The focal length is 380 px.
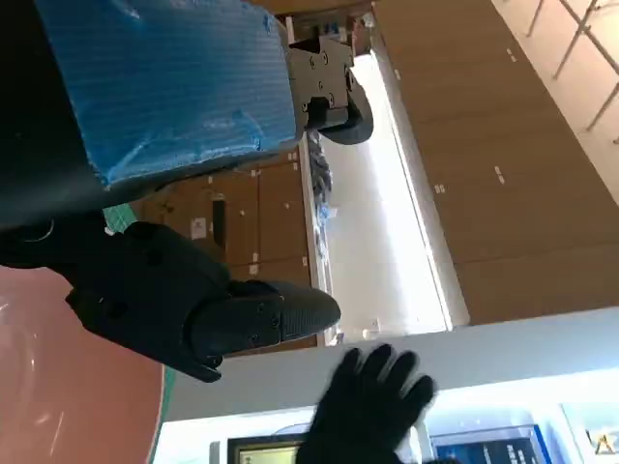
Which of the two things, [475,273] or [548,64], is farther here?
[548,64]

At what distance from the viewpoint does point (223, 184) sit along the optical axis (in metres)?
2.210

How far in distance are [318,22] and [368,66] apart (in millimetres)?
836

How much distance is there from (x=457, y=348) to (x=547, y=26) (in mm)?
3236

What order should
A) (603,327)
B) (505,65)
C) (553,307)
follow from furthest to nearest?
(505,65) → (553,307) → (603,327)

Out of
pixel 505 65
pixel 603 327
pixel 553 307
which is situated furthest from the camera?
pixel 505 65

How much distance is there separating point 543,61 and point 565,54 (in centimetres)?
14.5

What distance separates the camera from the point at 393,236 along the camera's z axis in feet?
7.572

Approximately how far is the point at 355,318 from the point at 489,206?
940 millimetres

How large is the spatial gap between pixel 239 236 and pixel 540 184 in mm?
1607

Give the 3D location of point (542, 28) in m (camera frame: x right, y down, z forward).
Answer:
(1.900, -1.675, 3.053)

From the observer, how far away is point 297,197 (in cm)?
211.1

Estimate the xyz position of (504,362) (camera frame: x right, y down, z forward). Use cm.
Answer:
(47.5, 31.2, 91.3)

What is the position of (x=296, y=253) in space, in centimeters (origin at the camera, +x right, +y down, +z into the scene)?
(-6.0, 9.8, 193.1)

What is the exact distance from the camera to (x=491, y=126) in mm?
2221

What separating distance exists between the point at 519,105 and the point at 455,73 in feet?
1.552

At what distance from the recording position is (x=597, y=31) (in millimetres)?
2741

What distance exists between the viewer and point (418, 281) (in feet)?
7.058

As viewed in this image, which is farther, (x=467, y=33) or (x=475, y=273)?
(x=467, y=33)

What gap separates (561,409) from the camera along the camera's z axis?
93.3 centimetres

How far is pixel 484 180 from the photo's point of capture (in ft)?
6.694

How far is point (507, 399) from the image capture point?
3.162ft

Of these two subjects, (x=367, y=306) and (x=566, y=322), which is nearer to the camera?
(x=566, y=322)
